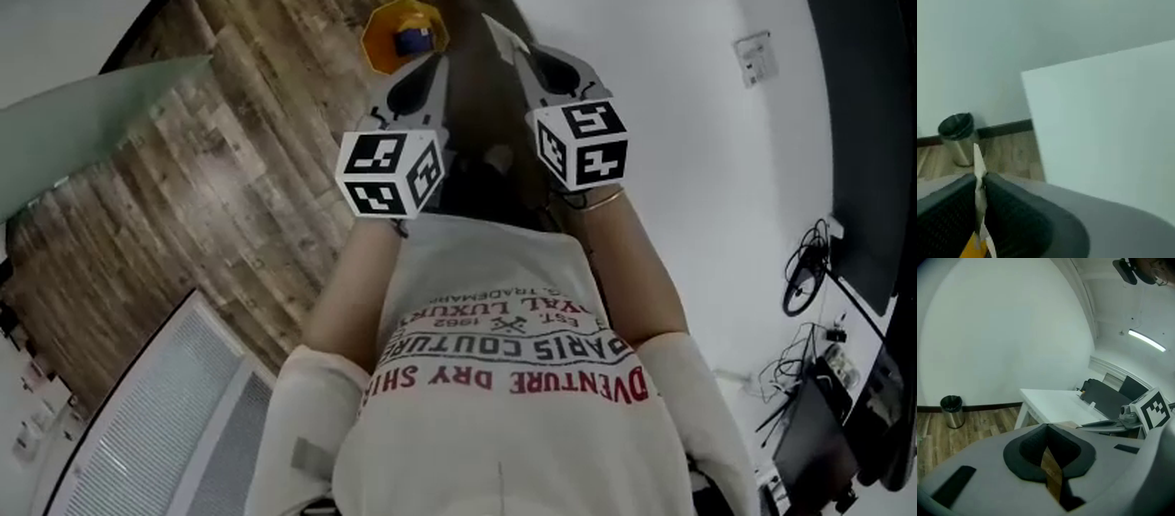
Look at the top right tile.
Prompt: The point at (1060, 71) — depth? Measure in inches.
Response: About 14.7 inches

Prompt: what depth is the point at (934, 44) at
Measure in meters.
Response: About 0.819 meters

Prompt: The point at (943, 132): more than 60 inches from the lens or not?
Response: No

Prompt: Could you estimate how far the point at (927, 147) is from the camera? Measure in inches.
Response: About 50.4 inches

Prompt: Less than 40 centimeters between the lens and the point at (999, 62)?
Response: No

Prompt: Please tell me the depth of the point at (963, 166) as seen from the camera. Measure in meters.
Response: About 1.145 meters

